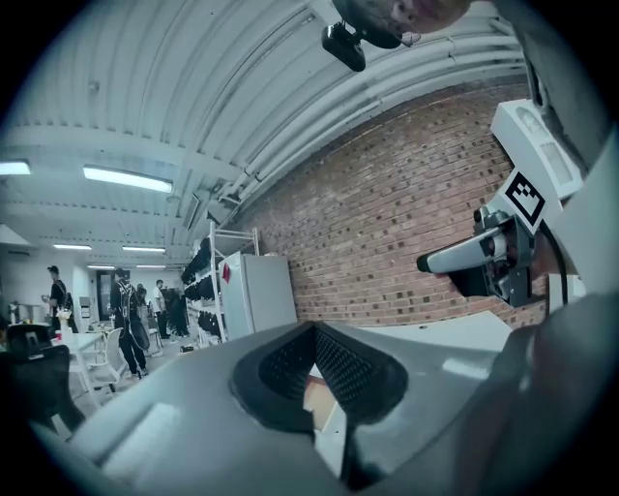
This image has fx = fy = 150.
**Judging by depth only, is the spot at pixel 407,304 nearer to the viewer than the spot at pixel 332,210?
A) No
B) Yes**
B

**I want to know how far the spot at pixel 407,304 is from the spot at pixel 240,143.
A) 2.37 metres
B) 1.41 metres**
A

**Is the spot at pixel 240,143 set back farther from the camera than the spot at pixel 345,307?
A) Yes
B) No**
A

**please estimate depth for the spot at pixel 203,143
A) 1.29 metres
B) 2.78 metres
C) 5.99 metres**
A

